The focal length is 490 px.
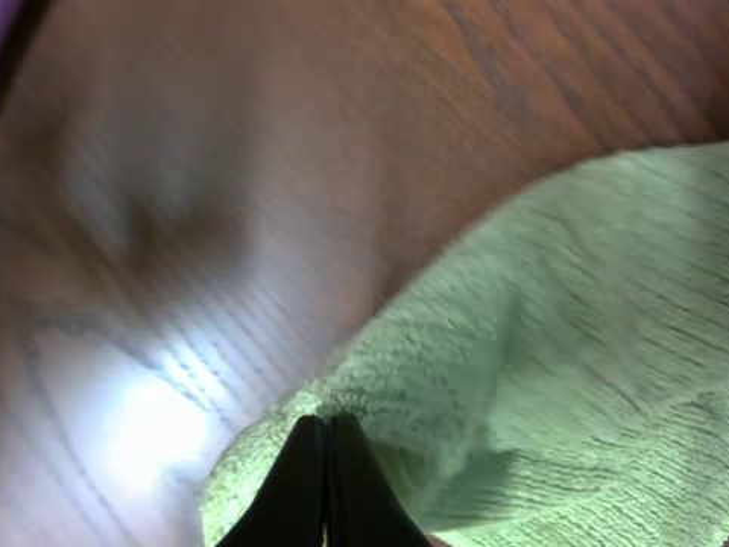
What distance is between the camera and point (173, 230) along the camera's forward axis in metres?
0.217

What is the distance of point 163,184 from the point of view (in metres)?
0.216

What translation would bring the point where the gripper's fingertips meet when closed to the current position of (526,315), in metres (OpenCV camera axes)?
(0.072, -0.018, 0.107)

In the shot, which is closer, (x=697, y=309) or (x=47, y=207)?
(x=697, y=309)

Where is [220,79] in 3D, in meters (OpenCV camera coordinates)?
(-0.063, -0.085, 0.211)

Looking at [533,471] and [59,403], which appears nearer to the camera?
[533,471]

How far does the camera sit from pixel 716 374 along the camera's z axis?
0.662ft

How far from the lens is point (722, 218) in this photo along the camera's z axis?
0.199 metres

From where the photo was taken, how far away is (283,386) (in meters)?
0.219

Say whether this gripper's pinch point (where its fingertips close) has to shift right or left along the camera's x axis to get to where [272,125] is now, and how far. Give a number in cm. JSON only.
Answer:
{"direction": "left", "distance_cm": 3.2}

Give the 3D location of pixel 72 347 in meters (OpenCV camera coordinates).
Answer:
(-0.140, 0.035, 0.224)

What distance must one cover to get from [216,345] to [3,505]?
14.2 cm

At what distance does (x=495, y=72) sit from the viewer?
0.673 feet

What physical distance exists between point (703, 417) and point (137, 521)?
9.90 inches

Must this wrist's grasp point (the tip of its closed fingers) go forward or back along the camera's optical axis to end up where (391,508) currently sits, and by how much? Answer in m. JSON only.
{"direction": "back", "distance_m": 0.034}

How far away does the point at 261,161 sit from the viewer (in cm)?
21.3

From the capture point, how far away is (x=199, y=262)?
0.714 feet

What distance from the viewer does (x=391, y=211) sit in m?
0.211

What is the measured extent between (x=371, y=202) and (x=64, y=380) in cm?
16.9

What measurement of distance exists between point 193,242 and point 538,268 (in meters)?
0.148

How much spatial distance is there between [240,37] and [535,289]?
0.164 metres

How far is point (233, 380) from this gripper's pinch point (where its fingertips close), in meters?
0.137

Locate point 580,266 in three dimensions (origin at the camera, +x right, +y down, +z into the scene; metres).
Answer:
(0.086, -0.003, 0.204)

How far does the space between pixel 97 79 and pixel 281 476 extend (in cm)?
21.8

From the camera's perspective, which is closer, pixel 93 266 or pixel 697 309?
pixel 697 309
